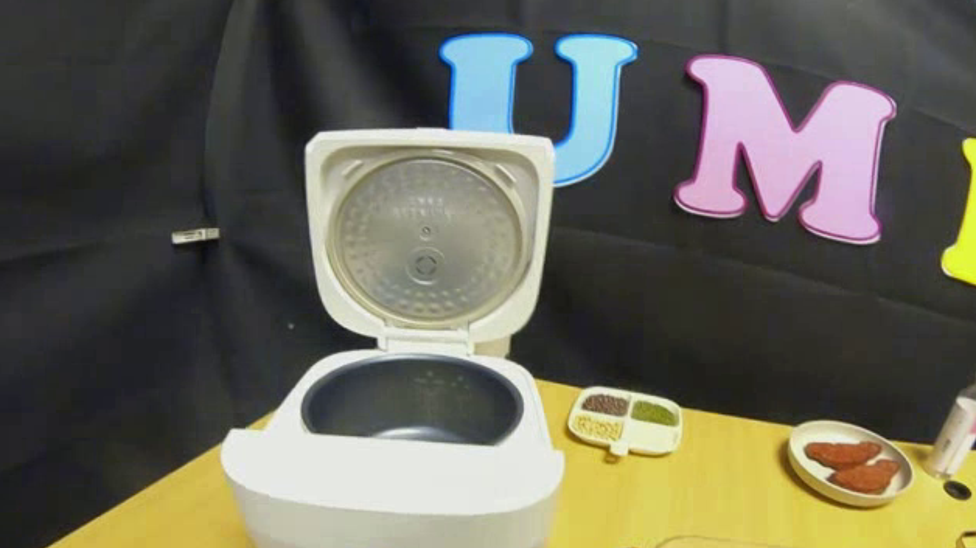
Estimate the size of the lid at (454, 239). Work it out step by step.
Real span ≈ 24.3 cm
Edges: (311, 239), (546, 239)
Span in pixels = 546 - 311 = 235 px
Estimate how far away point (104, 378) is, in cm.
73.2
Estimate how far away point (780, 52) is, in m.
0.57
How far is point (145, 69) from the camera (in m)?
0.62
